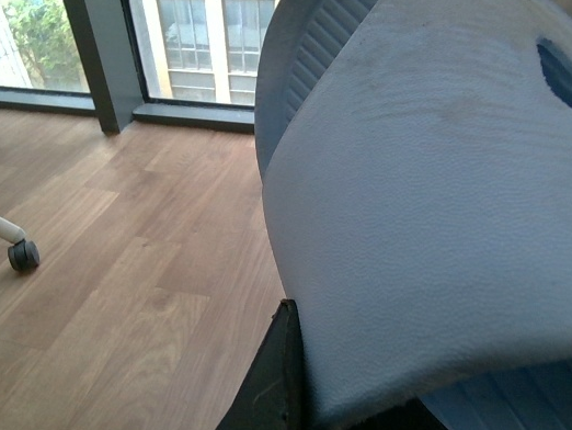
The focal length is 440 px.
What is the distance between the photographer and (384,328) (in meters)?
0.066

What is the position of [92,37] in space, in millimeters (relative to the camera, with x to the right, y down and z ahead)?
(-460, -421, 1021)

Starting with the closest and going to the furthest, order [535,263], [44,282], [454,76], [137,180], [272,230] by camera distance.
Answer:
[535,263] < [454,76] < [272,230] < [44,282] < [137,180]

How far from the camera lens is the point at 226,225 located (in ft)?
2.947

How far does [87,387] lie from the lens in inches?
23.96

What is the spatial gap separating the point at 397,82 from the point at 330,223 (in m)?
0.030

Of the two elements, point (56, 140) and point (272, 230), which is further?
point (56, 140)

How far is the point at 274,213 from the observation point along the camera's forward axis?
0.366ft

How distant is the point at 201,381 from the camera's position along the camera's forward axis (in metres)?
0.613

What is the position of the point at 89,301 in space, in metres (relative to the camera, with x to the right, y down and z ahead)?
(-0.342, 0.150, 0.744)

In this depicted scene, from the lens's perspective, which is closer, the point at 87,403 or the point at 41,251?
the point at 87,403

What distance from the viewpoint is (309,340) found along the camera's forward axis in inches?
2.92

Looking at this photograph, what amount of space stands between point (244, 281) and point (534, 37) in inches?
27.99

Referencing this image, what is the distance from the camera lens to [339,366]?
0.069 metres

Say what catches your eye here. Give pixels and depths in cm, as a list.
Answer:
- caster wheel [23, 253]: 80.0 cm

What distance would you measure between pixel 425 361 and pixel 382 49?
2.44 inches

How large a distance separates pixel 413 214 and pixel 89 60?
1.191 meters

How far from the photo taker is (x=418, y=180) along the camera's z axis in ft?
0.234
